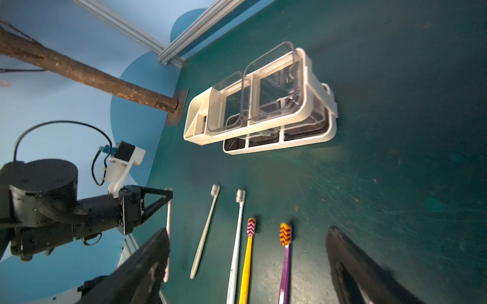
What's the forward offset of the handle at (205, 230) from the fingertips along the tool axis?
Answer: 19 centimetres
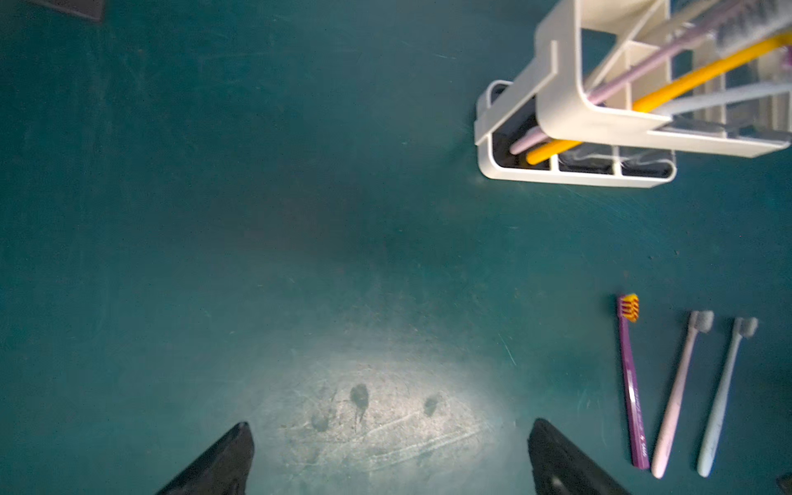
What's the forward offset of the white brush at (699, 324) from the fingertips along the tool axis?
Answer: 19 centimetres
